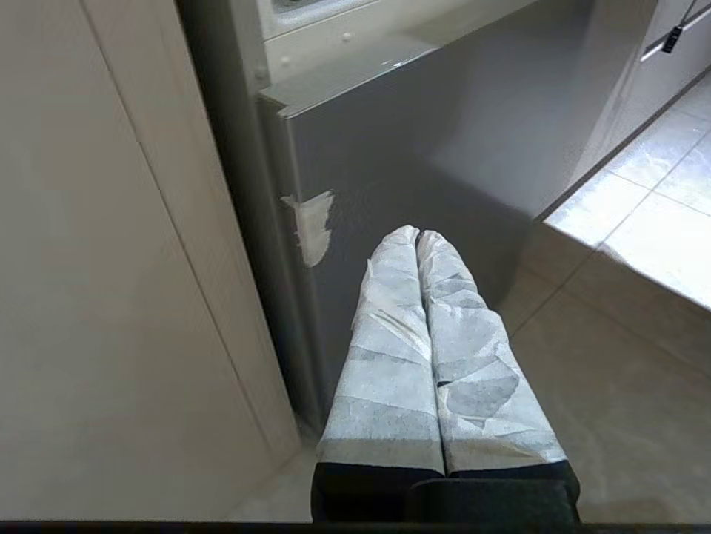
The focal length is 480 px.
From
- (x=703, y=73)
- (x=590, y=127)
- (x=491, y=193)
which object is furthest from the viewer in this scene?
(x=703, y=73)

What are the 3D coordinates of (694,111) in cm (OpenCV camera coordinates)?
(130.3, -59.8, 180.2)

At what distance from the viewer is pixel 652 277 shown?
1271 millimetres

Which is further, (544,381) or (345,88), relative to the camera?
(544,381)

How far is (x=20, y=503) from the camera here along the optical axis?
0.509 m

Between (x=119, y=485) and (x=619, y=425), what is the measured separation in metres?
0.951

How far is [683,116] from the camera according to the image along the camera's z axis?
1.782 m

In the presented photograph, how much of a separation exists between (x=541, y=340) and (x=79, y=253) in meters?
1.028

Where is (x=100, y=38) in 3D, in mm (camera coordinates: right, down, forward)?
(-177, -158, 339)

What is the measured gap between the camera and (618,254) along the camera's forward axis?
52.44 inches

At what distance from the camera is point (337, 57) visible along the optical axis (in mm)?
496

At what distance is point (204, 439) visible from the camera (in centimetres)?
70.0

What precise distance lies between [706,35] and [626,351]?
123.4 cm

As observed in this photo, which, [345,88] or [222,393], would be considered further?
[222,393]

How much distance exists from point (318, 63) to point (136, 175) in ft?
0.671

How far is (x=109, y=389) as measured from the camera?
1.683 feet

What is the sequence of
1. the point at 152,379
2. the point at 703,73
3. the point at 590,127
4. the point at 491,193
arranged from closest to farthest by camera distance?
the point at 152,379 < the point at 491,193 < the point at 590,127 < the point at 703,73

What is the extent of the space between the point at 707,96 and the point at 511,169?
1653 mm

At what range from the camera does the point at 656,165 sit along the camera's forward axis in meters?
1.590

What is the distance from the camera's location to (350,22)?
48.9 cm

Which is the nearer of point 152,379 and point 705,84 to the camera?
point 152,379

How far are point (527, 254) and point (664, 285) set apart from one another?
1.192 feet

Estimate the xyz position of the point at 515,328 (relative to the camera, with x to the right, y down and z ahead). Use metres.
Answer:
(0.394, 0.153, 1.181)
